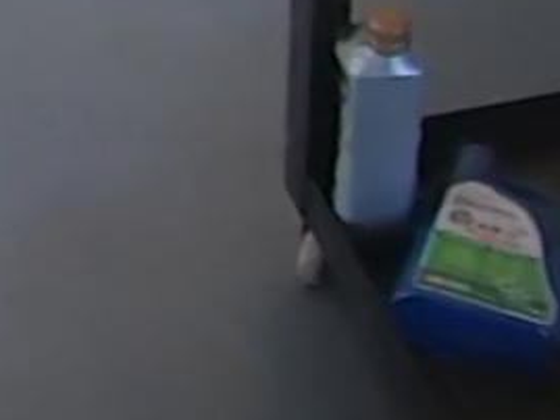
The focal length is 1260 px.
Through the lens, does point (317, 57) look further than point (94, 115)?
No

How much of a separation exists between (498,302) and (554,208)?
0.507ft

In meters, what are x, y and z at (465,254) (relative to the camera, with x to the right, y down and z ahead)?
(0.141, 0.034, 0.967)

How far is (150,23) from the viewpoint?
2087 mm

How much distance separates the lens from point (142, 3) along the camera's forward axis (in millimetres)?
2108

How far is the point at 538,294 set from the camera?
0.95 metres

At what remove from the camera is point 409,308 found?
957mm

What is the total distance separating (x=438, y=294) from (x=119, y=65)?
126.3 centimetres

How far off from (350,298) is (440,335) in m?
0.12

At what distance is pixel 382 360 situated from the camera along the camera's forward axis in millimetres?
1019

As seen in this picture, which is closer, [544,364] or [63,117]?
[544,364]

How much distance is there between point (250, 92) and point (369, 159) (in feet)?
3.11

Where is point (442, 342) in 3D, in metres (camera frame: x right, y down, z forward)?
(0.120, 0.097, 0.941)

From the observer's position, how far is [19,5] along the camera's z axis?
2267 mm

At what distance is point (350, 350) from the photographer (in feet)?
3.46

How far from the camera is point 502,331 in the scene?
37.24 inches

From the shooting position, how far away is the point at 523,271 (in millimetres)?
965

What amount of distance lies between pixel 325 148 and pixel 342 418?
228 millimetres

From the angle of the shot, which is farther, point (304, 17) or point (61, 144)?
point (61, 144)

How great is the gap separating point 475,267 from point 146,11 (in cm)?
124.3

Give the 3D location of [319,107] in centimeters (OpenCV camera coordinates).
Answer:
(3.1, -8.1, 99.2)
